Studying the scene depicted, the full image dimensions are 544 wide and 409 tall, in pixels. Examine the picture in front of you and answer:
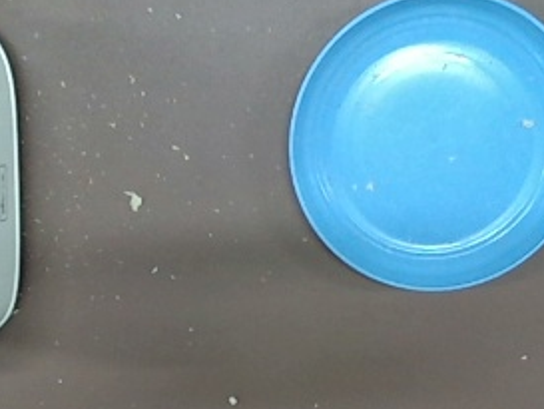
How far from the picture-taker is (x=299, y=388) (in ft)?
1.893

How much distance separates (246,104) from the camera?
545 mm

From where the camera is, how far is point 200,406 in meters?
0.582

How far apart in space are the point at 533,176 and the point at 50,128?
336 mm

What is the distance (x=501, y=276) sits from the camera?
1.830ft

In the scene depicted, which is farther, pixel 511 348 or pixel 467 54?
pixel 511 348

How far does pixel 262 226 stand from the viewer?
558mm

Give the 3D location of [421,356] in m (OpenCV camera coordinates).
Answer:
(0.112, 0.114, 0.569)

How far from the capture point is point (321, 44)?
537mm

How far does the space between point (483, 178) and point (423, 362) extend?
14.3 cm

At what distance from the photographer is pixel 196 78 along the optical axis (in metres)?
0.543

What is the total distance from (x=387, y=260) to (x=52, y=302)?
0.816 feet

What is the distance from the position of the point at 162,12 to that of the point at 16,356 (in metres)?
0.274

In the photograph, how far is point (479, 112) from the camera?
53.2cm

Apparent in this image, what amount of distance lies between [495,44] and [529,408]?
10.53 inches

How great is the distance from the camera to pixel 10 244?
535mm

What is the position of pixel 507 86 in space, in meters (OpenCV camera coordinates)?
(0.157, -0.077, 0.527)

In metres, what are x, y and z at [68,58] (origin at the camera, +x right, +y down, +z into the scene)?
(-0.139, -0.098, 0.543)

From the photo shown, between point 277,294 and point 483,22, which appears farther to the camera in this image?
point 277,294

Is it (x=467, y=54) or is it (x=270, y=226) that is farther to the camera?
(x=270, y=226)

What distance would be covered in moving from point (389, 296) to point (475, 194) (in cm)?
9.5
